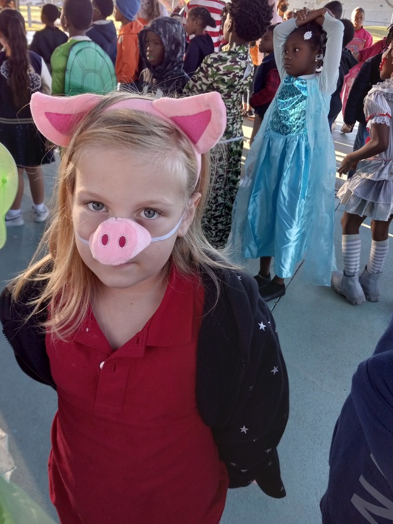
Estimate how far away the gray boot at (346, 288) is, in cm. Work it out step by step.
Edges: (332, 288), (362, 288)
True size ≈ 15.4 cm
Size in pixels = 362 - 332 = 30 px
Focal length ≈ 470 px
Distance from the camera = focal length × true size / size in pixels = 470 × 15.4 / 30 = 241.3 cm
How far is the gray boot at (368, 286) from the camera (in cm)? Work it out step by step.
Edges: (365, 266), (376, 302)
True size ≈ 19.4 cm
Size in pixels = √((376 - 365)² + (302 - 266)²) = 38 px
Distance from the camera = focal length × true size / size in pixels = 470 × 19.4 / 38 = 239.9 cm
